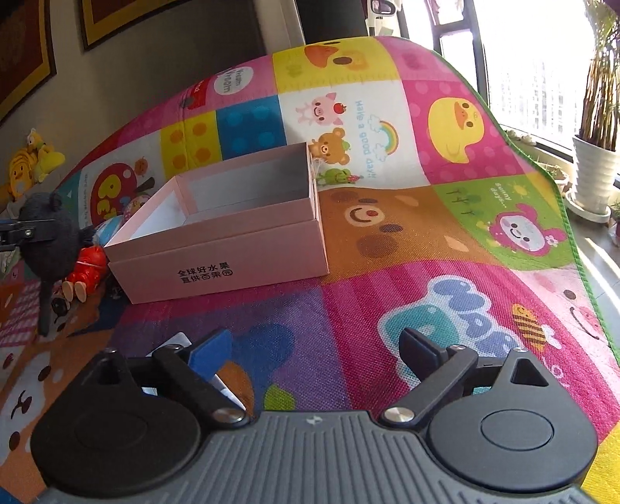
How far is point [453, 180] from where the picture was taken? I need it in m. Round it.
0.40
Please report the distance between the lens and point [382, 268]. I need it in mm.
225
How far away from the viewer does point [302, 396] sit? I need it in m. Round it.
0.15
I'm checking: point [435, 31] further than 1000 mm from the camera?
yep
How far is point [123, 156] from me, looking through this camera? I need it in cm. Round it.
39
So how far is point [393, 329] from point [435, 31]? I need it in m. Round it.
3.24
